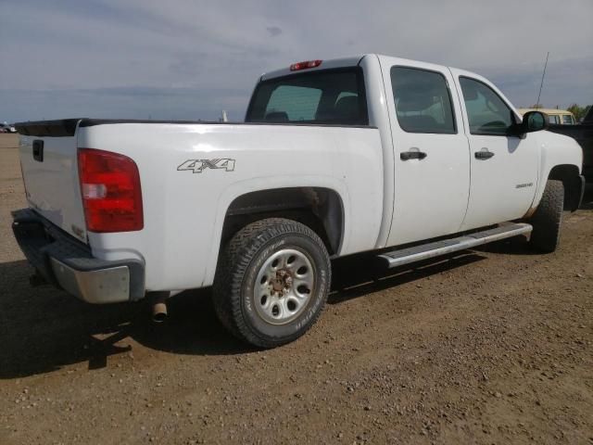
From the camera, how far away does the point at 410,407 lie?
2473 millimetres

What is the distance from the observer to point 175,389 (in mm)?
2684

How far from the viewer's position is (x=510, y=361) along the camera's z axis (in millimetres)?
2930

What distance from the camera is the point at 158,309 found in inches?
106

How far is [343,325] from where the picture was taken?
3.50 m

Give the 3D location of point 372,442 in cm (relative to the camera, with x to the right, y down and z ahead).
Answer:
(36, 105, 222)

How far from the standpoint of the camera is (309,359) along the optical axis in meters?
3.01

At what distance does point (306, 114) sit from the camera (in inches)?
164

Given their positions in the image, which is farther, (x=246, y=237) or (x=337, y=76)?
(x=337, y=76)

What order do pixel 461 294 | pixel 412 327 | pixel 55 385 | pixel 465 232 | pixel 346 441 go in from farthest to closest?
pixel 465 232, pixel 461 294, pixel 412 327, pixel 55 385, pixel 346 441

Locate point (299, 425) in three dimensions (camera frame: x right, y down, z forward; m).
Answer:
(0.02, 1.02, 2.36)

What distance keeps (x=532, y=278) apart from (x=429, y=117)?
6.32ft

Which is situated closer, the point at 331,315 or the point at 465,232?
the point at 331,315

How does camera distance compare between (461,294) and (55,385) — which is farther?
(461,294)

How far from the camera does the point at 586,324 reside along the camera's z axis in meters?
3.46

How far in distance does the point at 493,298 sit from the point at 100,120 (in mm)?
3337

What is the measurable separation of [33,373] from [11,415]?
0.45m

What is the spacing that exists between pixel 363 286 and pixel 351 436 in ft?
7.11

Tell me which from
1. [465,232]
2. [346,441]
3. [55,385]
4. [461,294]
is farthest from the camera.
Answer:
[465,232]

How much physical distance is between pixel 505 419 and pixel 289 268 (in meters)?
1.52

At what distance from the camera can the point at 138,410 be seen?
2496mm

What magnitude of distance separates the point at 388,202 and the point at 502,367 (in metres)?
1.35

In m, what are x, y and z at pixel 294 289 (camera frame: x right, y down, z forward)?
(-0.02, 0.46, 3.19)
